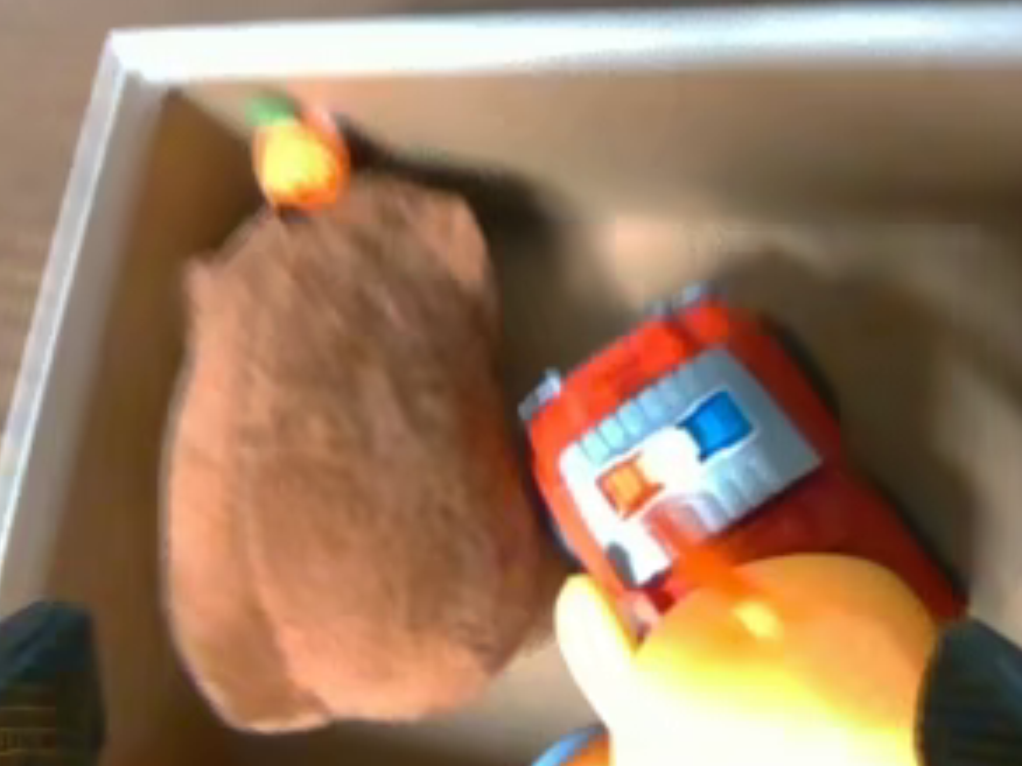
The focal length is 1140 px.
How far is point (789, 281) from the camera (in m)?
0.270
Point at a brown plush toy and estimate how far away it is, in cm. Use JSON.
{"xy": [351, 540], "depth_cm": 19.8}
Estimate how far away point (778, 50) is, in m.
0.192
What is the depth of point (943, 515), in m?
0.249
